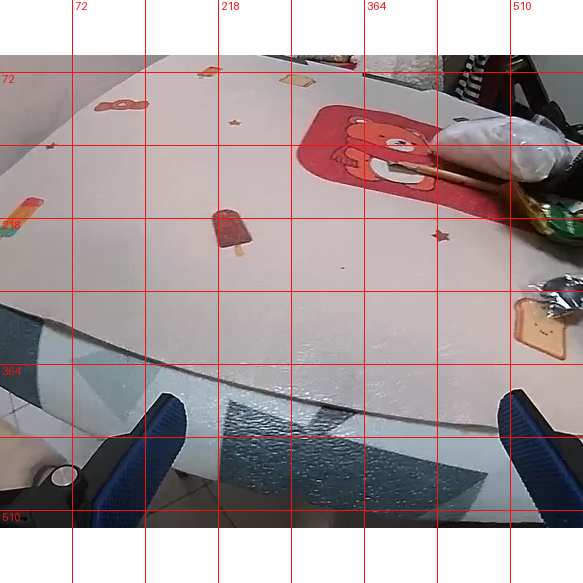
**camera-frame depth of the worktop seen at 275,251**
The worktop seen at 275,251 sits 22.6 cm from the camera.

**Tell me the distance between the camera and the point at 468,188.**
Along the camera's viewing axis, the point at 468,188 is 30.4 cm out.

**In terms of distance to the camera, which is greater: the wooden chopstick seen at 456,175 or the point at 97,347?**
For the wooden chopstick seen at 456,175 versus the point at 97,347, the deeper object is the wooden chopstick seen at 456,175.

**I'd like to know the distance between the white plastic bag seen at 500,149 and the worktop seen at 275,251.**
A string stretched from the white plastic bag seen at 500,149 to the worktop seen at 275,251 would measure 20.1 cm.

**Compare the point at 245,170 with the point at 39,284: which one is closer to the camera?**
In this photo, of the point at 245,170 and the point at 39,284, the one closer to the camera is the point at 39,284.

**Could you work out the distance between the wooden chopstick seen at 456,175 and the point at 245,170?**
The distance from the wooden chopstick seen at 456,175 to the point at 245,170 is 17.8 cm.

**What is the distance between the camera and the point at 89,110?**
Measured from the camera, the point at 89,110 is 34.2 cm away.

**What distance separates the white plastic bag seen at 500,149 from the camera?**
The white plastic bag seen at 500,149 lies at roughly 26.4 cm from the camera.

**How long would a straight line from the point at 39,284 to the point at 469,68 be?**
The distance of the point at 39,284 from the point at 469,68 is about 80.2 cm.

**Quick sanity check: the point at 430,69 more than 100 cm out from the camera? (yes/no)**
No

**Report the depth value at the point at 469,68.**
The z-distance from the camera to the point at 469,68 is 63.1 cm.

